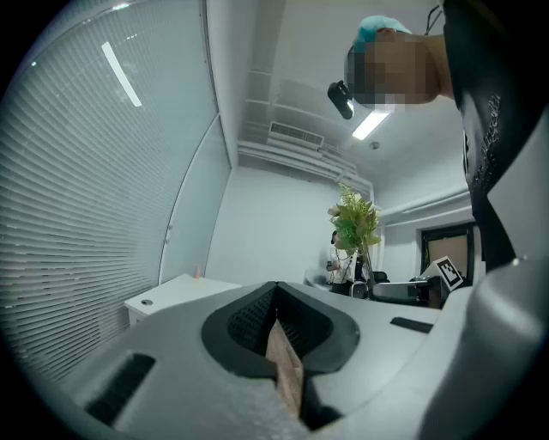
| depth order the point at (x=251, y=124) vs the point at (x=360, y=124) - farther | the point at (x=251, y=124) |
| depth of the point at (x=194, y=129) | 0.83 m |
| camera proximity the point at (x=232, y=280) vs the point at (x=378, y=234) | the point at (x=232, y=280) |
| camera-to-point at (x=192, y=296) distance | 0.73 m |
